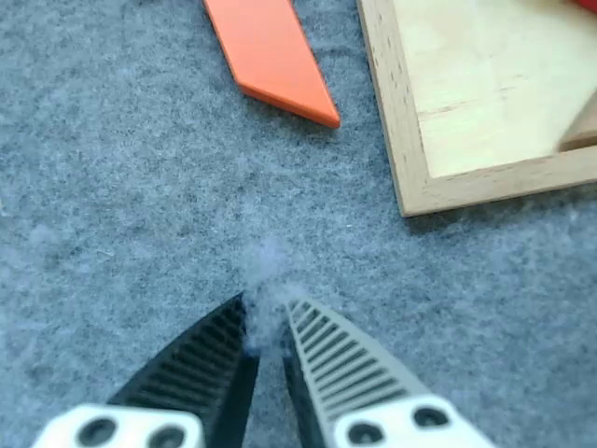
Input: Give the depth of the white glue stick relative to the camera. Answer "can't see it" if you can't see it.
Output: can't see it
Input: Compute the depth of pixel column 412, row 137 in camera coordinates.
Output: Pixel column 412, row 137 sits about 12.2 centimetres away.
Input: Straight-line distance, pixel column 464, row 307 to pixel column 364, row 167?
Output: Close to 5.1 centimetres.
Input: distance from camera to the orange parallelogram? Answer "can't see it" if you can't see it.
Output: Roughly 12.8 centimetres.
